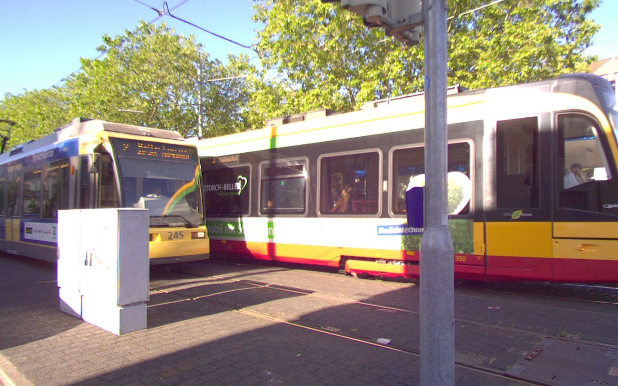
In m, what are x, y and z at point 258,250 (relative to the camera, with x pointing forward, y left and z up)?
(9.77, 1.16, -1.31)

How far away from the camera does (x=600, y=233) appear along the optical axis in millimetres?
5575

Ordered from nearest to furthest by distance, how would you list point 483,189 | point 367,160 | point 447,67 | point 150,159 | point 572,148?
1. point 447,67
2. point 483,189
3. point 572,148
4. point 150,159
5. point 367,160

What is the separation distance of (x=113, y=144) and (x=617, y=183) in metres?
9.00

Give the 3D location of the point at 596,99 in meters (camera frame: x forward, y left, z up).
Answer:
(5.63, -3.94, 1.24)

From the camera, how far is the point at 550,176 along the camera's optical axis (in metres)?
5.92

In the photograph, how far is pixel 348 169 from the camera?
826 centimetres

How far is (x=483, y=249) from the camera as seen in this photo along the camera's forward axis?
21.2ft

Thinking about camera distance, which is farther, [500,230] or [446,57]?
[500,230]

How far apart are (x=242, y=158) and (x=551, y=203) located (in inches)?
269

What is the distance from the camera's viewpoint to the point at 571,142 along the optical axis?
7.75 metres

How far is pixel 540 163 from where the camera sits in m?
5.99

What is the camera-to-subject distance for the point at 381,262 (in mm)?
8225

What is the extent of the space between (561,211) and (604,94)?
165 cm

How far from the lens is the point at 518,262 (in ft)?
20.2

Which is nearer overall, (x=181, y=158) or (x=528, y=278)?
(x=528, y=278)

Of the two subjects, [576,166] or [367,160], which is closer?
[576,166]

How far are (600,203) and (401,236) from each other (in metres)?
3.02

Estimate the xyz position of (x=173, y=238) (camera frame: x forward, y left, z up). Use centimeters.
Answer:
(894, 285, -94)

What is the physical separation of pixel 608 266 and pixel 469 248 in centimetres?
185

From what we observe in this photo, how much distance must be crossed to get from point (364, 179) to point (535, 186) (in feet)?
16.9

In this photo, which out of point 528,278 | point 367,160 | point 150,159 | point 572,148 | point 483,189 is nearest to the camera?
point 528,278

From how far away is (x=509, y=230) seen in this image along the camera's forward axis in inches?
245
